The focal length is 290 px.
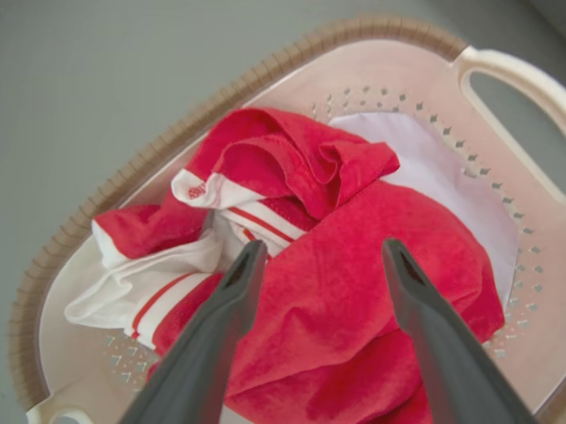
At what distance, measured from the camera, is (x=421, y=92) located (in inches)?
6.92

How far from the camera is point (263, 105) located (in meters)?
0.182

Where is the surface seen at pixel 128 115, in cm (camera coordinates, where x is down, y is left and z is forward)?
(-10.5, 16.7, 33.3)

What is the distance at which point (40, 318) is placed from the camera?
0.539 feet

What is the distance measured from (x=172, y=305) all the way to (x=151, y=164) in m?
0.078

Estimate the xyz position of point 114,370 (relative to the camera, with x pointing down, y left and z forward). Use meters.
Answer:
(0.103, 0.109, 0.191)

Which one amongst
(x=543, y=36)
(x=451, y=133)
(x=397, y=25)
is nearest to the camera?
(x=397, y=25)

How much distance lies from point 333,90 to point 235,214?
0.364 feet

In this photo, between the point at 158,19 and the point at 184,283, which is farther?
the point at 158,19

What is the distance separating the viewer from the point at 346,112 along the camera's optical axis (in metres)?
0.221

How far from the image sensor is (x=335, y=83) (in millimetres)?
194

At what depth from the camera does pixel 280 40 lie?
1.085 feet

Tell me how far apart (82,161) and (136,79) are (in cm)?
10.6

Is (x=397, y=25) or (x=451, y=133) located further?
(x=451, y=133)

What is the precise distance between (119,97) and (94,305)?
0.267 m

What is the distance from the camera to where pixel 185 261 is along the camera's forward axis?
0.546 ft

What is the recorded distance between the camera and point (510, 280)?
0.179 metres

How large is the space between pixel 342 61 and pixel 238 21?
221 millimetres

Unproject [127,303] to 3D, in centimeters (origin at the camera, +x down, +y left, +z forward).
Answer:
(4.7, 7.9, 15.4)

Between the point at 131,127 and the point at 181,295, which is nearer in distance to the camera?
the point at 181,295

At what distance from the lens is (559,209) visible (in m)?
0.139

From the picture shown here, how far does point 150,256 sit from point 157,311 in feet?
0.095

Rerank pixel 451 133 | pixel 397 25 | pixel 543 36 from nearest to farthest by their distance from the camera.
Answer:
pixel 397 25
pixel 451 133
pixel 543 36
